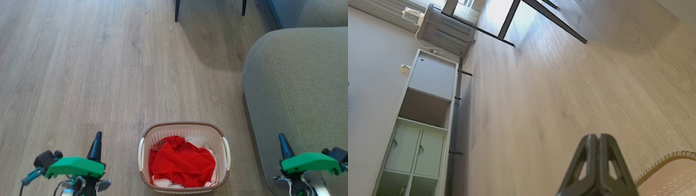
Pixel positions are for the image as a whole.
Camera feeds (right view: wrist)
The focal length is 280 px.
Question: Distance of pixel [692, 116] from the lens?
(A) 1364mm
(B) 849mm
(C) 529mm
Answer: C

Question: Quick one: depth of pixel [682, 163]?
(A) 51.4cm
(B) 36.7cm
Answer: B

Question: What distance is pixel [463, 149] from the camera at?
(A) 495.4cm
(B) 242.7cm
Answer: B

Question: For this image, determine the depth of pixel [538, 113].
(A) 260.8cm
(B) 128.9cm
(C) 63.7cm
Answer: B

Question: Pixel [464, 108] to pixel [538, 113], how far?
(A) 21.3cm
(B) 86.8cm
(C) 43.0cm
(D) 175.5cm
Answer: D

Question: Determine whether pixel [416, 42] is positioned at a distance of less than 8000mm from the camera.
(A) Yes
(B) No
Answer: A

